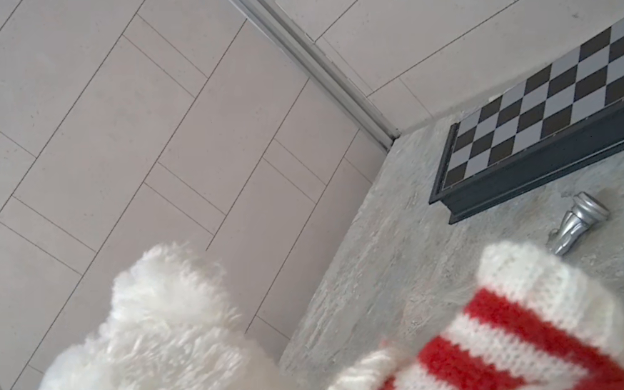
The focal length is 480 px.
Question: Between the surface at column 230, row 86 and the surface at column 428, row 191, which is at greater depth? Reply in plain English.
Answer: The surface at column 230, row 86, it's more distant.

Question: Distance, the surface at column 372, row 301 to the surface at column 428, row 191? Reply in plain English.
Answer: 16.2 cm or so.

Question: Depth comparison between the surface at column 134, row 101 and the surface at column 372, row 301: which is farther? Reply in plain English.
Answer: I think the surface at column 134, row 101.

